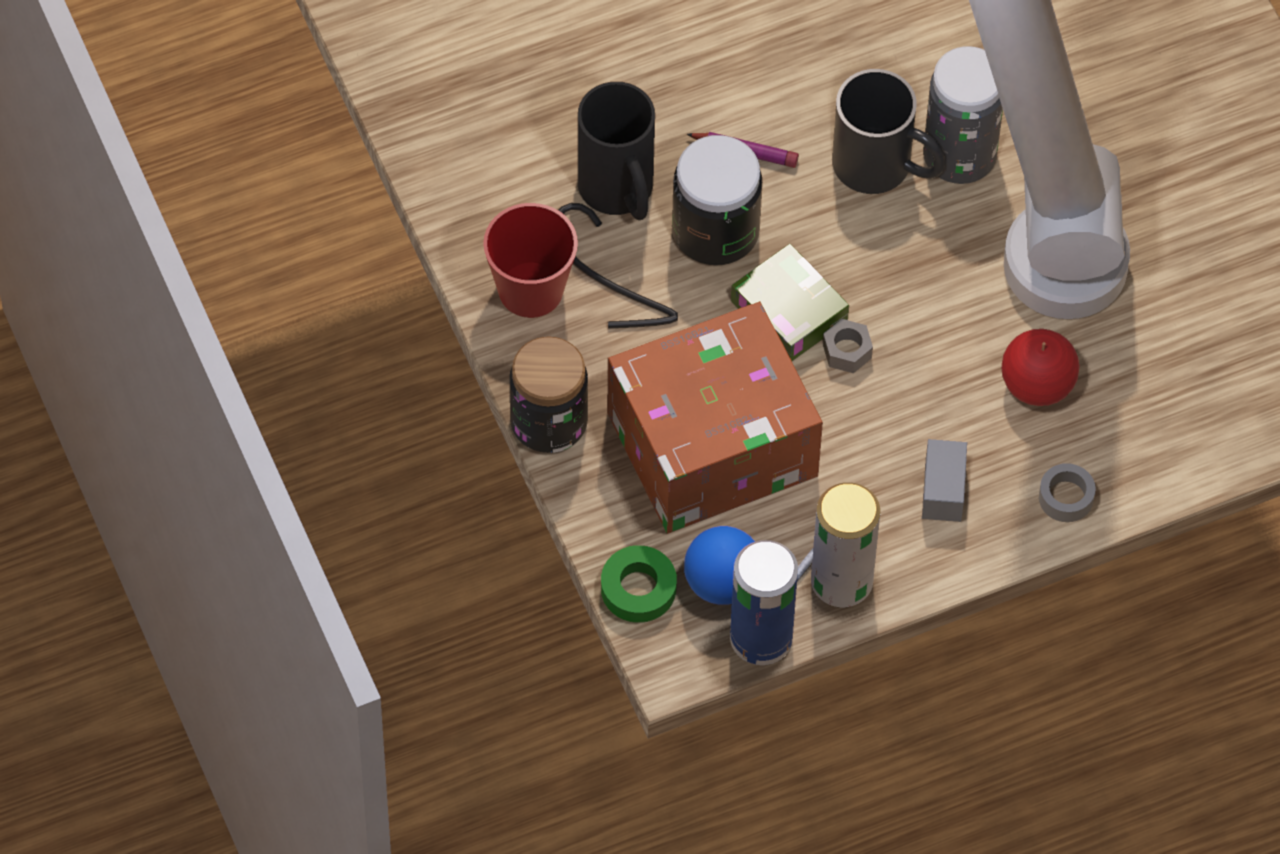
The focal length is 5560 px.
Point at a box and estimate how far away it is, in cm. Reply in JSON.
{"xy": [792, 299], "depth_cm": 482.6}
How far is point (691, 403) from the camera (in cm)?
469.7
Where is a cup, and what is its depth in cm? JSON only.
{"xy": [530, 257], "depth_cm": 486.5}
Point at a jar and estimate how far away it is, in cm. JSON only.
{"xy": [964, 115], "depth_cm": 481.8}
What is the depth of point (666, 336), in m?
4.728
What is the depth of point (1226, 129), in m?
4.951
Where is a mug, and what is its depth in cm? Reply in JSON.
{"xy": [878, 133], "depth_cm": 493.9}
